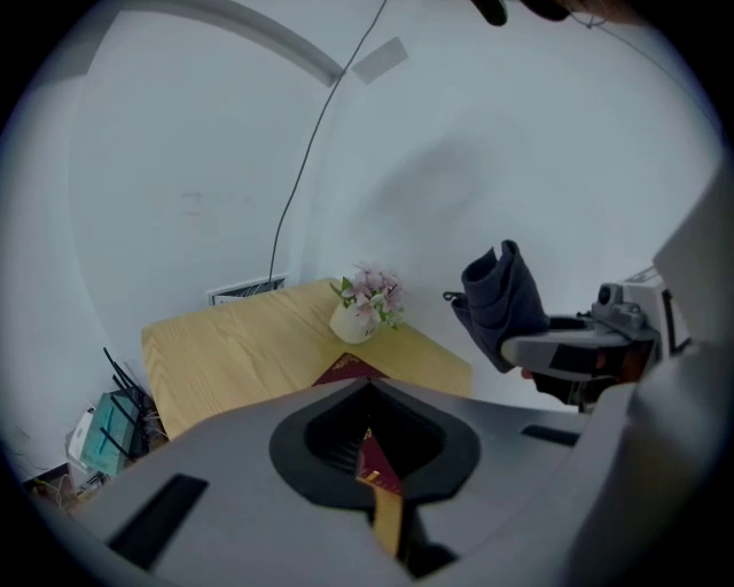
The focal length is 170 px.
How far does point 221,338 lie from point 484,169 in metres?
0.721

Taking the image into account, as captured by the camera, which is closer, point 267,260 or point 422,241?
point 422,241

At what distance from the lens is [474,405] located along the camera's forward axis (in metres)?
0.061

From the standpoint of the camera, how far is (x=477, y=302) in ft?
0.363

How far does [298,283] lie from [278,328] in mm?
340

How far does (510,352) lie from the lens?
10.7 cm

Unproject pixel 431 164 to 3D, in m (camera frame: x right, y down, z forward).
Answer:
(0.182, -0.364, 0.405)

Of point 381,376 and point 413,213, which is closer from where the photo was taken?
point 381,376

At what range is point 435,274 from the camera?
488 millimetres

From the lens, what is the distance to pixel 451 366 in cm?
45.5

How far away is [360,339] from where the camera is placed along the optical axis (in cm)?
40.3

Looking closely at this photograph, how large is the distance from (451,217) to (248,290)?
69.5cm

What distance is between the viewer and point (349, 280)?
0.354 meters

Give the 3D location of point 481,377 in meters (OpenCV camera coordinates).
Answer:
(0.374, 0.279, 0.477)

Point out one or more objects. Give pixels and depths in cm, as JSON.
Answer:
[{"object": "cloth", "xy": [504, 302], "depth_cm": 10.1}, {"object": "book", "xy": [350, 368], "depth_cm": 28.3}]

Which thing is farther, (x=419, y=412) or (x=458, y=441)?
(x=419, y=412)

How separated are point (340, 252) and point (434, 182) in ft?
1.297

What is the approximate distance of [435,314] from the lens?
0.517 meters
